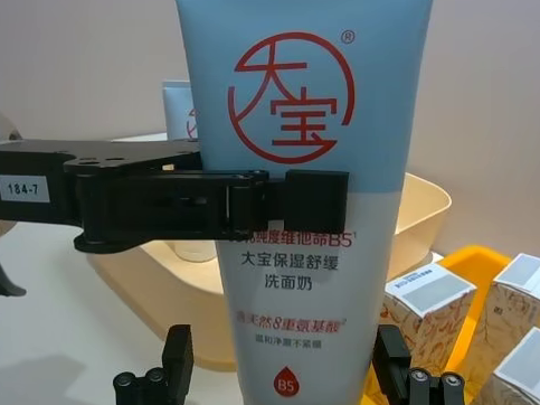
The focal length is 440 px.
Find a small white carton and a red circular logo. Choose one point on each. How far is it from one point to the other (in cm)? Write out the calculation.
Small white carton: pixel (526, 402), depth ≈ 20.6 cm
Red circular logo: pixel (321, 105), depth ≈ 12.3 cm
Gap in the image plane ≈ 15.7 cm
Depth gap = 20.6 − 12.3 = 8.3 cm
Total distance = √(gap in the image plane² + depth gap²) = √(15.7² + 8.3²) = 17.8 cm
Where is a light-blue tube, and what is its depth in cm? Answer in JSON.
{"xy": [304, 69], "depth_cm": 12.0}
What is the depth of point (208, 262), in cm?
46.5
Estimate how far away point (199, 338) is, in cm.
32.7
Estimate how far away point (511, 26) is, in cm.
40.9
